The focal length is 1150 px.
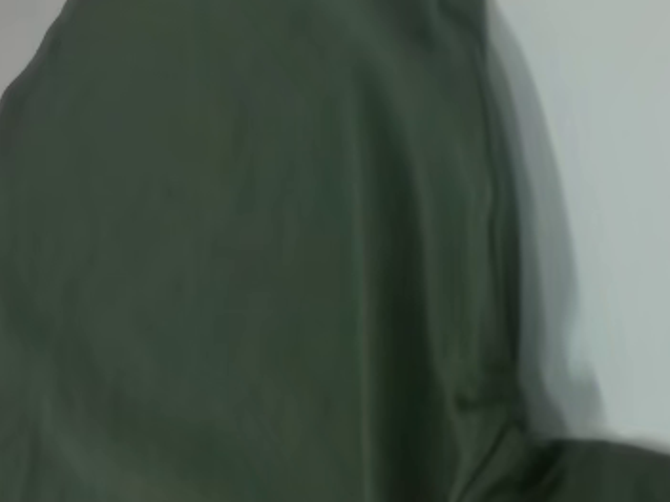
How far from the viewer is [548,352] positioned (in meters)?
0.275

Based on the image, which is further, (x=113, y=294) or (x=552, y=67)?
(x=113, y=294)

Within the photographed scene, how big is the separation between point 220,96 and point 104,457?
14.9 cm

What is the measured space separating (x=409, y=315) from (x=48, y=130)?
1.202 feet

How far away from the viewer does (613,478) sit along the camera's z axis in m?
0.247

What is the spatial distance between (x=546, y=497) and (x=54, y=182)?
0.394 m

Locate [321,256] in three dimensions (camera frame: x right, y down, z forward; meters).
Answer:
(-0.004, 0.002, 0.366)

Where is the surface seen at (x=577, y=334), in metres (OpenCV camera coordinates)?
(0.057, 0.020, 0.270)

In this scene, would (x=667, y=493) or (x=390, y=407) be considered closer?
(x=667, y=493)

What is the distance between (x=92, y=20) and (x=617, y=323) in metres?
0.440

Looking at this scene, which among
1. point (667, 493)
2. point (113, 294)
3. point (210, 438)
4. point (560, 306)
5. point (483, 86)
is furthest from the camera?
point (113, 294)

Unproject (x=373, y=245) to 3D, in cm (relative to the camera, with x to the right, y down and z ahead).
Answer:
(1.1, -0.2, 34.2)

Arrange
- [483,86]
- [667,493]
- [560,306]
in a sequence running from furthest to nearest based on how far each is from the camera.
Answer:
[483,86] → [560,306] → [667,493]

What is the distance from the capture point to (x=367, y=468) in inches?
12.04

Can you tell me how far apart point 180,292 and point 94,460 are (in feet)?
0.244

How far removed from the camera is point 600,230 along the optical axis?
276 millimetres

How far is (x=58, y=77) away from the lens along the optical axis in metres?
0.644

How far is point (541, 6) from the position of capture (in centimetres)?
32.6

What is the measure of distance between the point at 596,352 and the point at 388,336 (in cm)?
7.2

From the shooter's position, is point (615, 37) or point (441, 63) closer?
point (615, 37)

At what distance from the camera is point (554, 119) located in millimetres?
304

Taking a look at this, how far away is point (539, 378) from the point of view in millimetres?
275

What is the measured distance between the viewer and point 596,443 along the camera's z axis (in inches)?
10.00
